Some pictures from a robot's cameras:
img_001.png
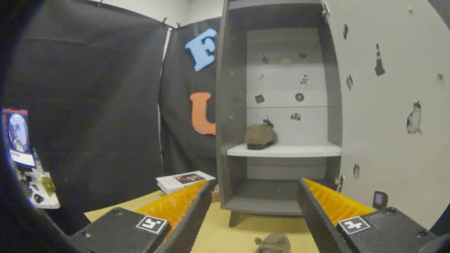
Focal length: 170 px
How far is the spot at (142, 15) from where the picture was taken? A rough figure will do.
92 centimetres
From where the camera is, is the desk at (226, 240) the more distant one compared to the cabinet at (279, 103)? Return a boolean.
false
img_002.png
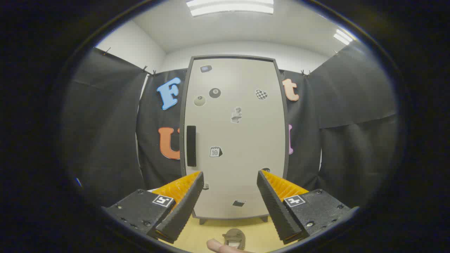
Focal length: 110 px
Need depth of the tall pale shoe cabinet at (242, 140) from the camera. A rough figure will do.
41 centimetres
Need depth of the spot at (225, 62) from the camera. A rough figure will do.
45 centimetres
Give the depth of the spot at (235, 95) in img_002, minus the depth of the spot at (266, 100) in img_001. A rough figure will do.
-26 centimetres
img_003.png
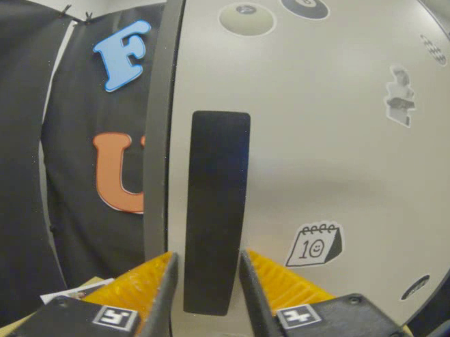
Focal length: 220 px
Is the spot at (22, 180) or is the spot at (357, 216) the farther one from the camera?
the spot at (22, 180)
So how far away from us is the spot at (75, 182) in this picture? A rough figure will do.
82 centimetres
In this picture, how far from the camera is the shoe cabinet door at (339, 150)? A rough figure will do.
14 centimetres
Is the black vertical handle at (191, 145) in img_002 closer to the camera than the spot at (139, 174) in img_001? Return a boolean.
true
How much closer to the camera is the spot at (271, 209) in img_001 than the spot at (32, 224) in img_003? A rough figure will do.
25 centimetres
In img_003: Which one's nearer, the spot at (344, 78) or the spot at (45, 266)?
the spot at (344, 78)
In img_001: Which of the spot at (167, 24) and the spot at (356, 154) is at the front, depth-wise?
the spot at (356, 154)
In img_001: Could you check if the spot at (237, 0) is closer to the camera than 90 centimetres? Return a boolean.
true
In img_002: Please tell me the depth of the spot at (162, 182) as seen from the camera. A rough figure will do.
91 centimetres
